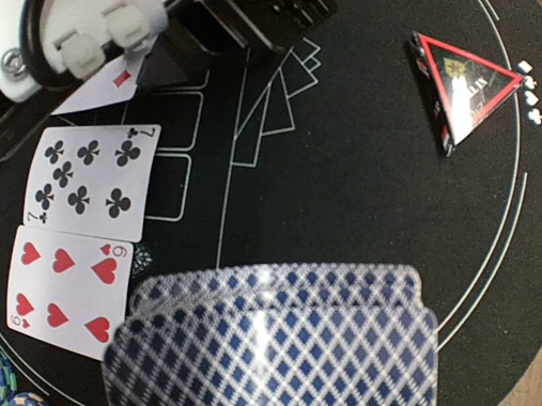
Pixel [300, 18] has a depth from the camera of 4.7 in.
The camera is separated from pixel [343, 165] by 6.4 in.
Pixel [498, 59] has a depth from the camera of 6.4 in.
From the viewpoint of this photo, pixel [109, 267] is 6.5 in away.
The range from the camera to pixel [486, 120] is 6.2 in.
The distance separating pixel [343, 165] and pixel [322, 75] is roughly 1.9 in.
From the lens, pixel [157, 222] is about 6.6 in away.
